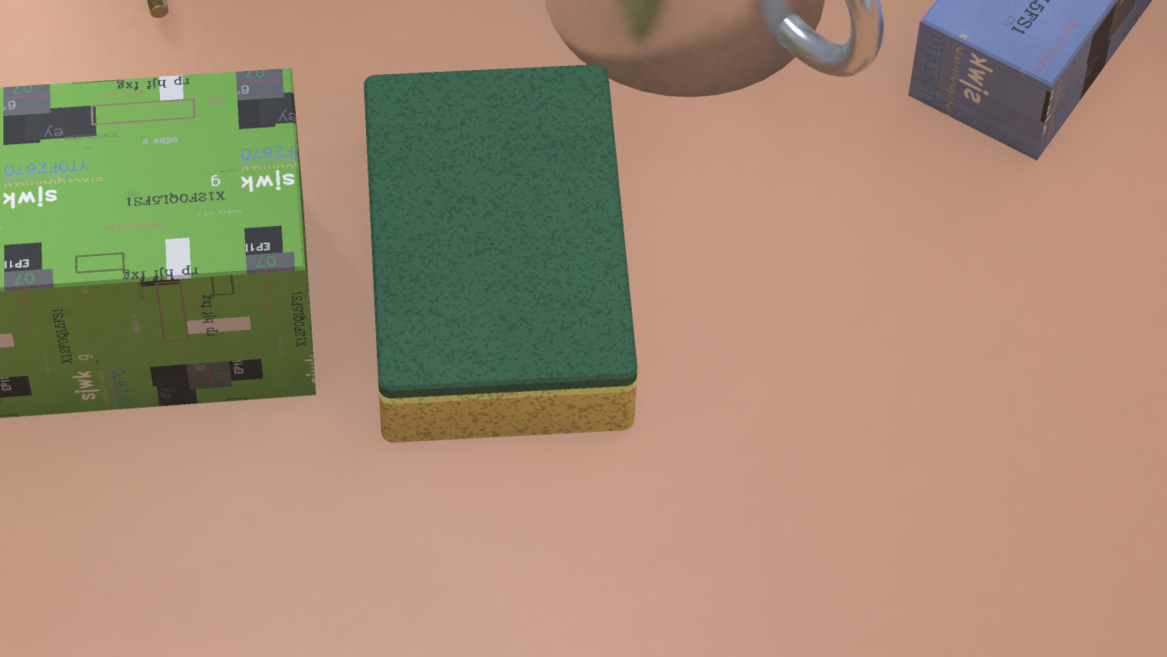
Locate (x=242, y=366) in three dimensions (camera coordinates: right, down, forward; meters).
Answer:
(-0.098, 0.011, 0.989)

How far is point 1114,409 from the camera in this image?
100.8cm

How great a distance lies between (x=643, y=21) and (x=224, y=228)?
0.160 metres

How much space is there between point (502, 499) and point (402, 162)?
10.7 centimetres

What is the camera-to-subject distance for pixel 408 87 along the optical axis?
1.031 meters

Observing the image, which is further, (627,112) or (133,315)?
(627,112)

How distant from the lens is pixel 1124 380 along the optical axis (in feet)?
3.327

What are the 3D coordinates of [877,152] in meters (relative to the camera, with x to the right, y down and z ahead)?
(0.091, -0.055, 1.060)

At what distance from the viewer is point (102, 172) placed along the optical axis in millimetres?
968

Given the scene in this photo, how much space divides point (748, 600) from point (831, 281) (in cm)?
11.4

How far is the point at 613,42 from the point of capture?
1.058 meters

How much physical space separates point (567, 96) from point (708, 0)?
0.169 ft

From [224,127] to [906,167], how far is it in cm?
21.7

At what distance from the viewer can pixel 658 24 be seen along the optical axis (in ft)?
3.420

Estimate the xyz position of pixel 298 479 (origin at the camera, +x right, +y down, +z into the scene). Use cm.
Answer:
(-8.2, 4.4, 99.0)

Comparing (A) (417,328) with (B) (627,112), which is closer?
(A) (417,328)

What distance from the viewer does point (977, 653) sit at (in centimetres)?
96.2

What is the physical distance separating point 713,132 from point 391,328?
139 mm

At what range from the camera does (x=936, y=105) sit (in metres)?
1.067

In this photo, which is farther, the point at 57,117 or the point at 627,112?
the point at 627,112

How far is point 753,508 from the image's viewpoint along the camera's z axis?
0.987 m
